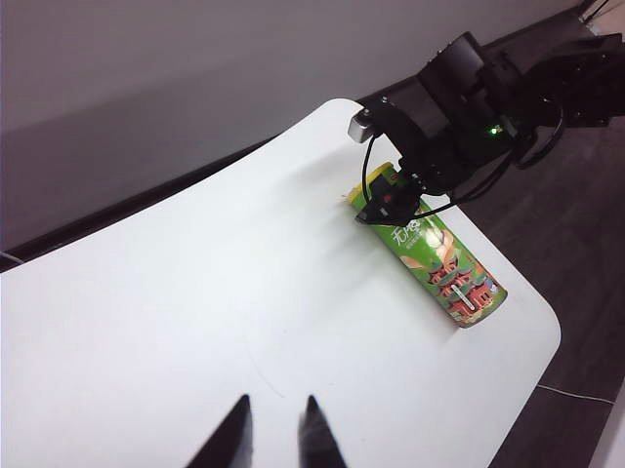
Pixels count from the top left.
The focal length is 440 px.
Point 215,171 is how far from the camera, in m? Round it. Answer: The camera is 1.27 m from point 215,171.
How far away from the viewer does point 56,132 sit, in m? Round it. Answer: The depth is 0.77 m.
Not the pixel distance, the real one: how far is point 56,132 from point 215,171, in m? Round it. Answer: About 0.52 m apart.
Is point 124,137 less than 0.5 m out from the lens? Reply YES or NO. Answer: NO
